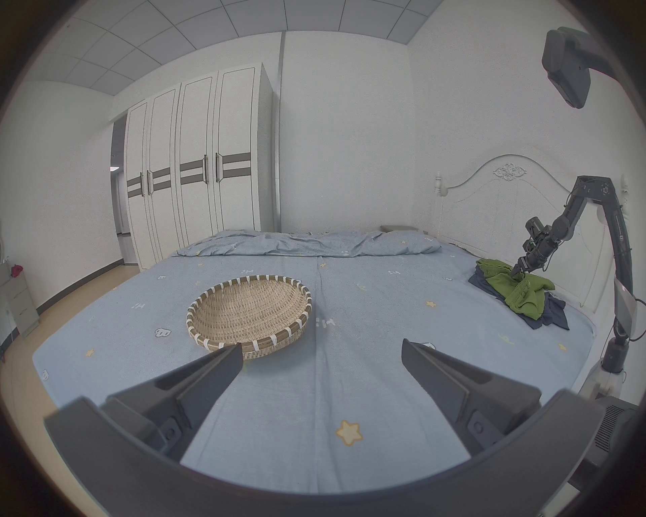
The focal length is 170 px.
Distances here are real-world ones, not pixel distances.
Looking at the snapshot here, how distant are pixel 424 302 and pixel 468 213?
3.303 feet

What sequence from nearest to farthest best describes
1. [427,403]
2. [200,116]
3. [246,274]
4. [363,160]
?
[427,403] < [246,274] < [200,116] < [363,160]

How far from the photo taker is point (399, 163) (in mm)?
1737

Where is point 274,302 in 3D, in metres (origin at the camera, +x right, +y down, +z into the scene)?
(-0.132, 0.118, 0.461)

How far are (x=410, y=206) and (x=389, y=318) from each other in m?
1.889

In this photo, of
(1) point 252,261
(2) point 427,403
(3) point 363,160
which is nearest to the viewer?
(2) point 427,403

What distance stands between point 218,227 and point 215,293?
1.189 meters

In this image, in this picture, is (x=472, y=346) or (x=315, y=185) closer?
(x=472, y=346)

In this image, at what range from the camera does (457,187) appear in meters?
1.078

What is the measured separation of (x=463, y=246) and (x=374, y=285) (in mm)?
1000

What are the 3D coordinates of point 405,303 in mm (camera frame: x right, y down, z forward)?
(247, 133, 481)

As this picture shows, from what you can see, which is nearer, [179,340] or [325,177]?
[179,340]

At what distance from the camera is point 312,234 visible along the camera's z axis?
3.914 ft

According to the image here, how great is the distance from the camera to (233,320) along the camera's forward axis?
39.4 centimetres

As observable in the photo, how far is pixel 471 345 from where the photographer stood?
297 mm

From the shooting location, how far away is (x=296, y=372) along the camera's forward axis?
0.898 ft

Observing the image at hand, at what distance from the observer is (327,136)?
1.618 m

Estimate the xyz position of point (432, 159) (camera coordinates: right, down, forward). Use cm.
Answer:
(105.6, -95.1, 136.3)

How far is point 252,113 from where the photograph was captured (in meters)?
1.066

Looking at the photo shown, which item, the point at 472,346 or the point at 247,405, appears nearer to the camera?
the point at 247,405

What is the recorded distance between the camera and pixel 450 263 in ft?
2.623

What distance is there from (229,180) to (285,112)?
1.014m

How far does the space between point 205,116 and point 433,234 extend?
223.5cm
